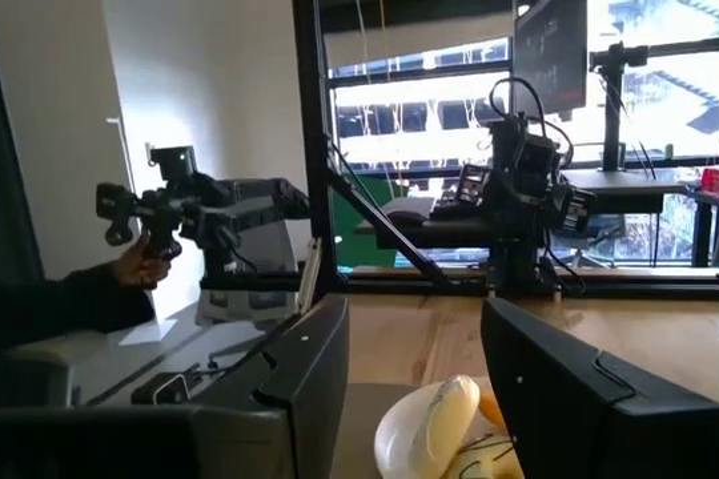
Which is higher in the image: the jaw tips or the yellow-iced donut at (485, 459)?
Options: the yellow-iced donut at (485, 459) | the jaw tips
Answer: the jaw tips
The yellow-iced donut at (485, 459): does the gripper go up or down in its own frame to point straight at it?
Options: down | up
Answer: down
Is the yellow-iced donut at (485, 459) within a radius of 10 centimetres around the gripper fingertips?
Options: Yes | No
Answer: No
